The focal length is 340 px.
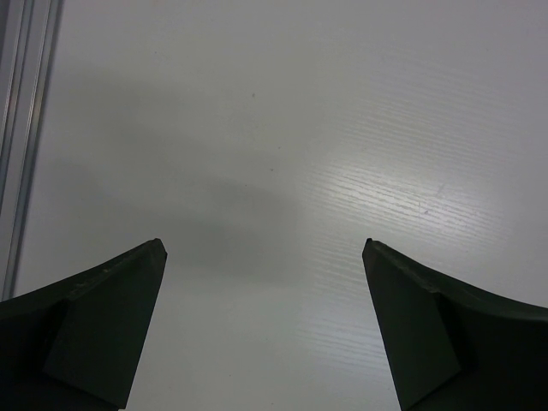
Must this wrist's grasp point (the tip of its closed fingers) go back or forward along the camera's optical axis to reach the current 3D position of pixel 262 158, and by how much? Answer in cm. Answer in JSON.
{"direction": "forward", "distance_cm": 8.7}

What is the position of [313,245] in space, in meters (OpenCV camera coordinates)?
(0.027, 0.029, 0.245)

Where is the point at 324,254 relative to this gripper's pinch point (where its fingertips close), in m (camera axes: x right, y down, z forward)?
(0.041, 0.017, 0.097)

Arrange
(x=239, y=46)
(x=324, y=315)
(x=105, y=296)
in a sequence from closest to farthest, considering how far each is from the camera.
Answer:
1. (x=105, y=296)
2. (x=239, y=46)
3. (x=324, y=315)

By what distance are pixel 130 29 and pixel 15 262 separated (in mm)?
183

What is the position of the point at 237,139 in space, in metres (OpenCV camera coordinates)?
(-0.028, -0.046, 0.234)

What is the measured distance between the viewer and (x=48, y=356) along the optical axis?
75 mm

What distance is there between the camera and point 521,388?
0.188 ft

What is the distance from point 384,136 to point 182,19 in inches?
6.30

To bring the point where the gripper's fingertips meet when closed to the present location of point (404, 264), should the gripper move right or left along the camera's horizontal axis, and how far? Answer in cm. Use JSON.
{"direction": "right", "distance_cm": 4.8}

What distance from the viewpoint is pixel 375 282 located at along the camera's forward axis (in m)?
0.131

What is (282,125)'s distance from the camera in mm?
234

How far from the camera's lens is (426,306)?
0.283 feet

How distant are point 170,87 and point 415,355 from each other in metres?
0.214

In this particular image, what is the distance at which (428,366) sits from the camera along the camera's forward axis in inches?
3.39

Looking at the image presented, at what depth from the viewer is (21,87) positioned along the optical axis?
0.749 feet

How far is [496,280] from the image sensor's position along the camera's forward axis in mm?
254

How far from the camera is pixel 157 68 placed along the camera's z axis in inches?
8.93

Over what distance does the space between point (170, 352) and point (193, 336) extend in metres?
0.022

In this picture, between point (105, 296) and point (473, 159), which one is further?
point (473, 159)

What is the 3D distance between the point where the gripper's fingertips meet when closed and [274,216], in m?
0.093

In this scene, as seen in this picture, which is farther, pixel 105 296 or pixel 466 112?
pixel 466 112

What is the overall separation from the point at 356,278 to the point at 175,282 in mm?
133

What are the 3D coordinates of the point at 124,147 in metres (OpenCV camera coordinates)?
(-0.106, -0.040, 0.232)

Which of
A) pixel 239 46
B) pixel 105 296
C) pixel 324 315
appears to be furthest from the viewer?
pixel 324 315

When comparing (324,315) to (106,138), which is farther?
(324,315)

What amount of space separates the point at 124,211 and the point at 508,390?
0.234 metres
